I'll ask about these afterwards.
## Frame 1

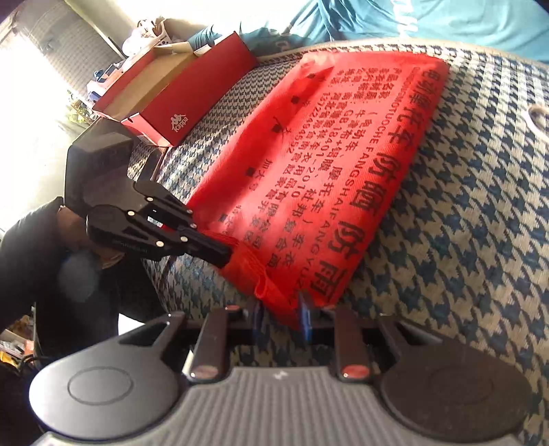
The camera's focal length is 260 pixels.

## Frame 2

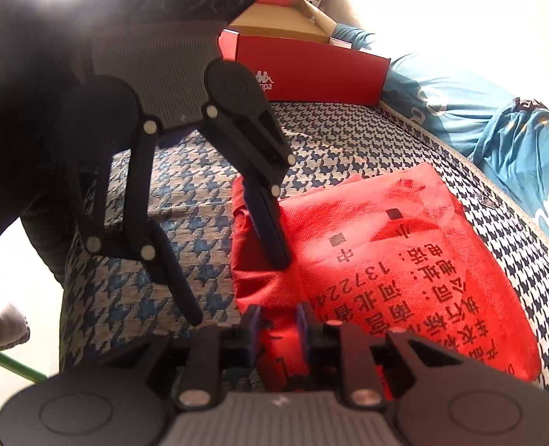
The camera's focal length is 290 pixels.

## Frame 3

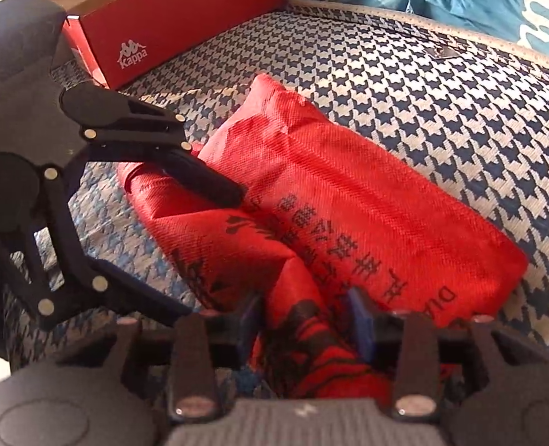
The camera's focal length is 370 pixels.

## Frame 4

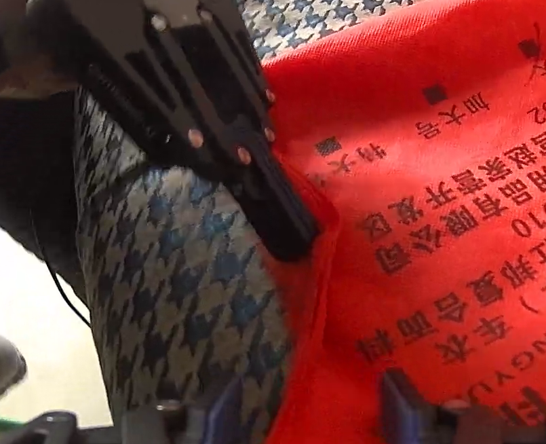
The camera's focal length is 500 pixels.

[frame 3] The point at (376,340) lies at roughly 9.3 centimeters from the camera.
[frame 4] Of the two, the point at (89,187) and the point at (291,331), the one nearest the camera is the point at (291,331).
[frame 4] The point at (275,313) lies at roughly 20.8 centimeters from the camera.
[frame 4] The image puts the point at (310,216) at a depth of 21.6 centimeters.
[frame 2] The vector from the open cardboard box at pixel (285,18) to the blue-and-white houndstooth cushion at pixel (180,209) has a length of 67.5 centimeters.
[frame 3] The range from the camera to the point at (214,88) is 37.2 centimeters.
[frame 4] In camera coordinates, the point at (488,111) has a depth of 24.1 centimeters.
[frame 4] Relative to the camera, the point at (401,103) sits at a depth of 25.6 centimeters.
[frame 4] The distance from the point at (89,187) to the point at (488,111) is 23.4 centimeters.
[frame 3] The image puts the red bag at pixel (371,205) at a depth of 17.1 centimeters.
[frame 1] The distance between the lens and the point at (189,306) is 26.4 centimeters.
